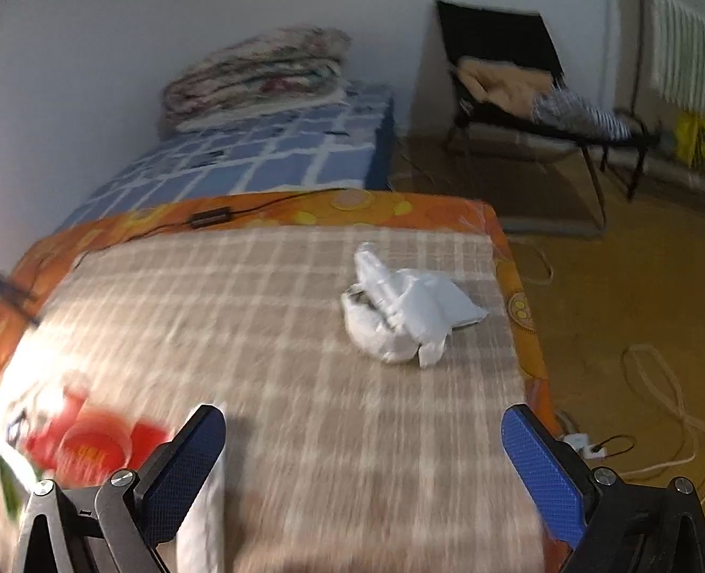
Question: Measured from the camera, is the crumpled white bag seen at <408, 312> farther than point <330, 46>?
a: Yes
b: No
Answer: b

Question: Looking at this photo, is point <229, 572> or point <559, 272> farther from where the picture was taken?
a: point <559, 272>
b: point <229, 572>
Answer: a

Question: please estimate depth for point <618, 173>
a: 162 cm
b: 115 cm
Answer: b

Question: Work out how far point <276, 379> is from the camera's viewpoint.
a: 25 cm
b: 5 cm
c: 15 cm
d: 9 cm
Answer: a

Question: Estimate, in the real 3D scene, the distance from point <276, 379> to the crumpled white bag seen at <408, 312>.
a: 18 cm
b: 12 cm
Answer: b

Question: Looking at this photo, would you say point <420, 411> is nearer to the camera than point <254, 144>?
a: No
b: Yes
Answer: b

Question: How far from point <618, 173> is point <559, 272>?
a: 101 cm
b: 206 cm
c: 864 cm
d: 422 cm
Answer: a

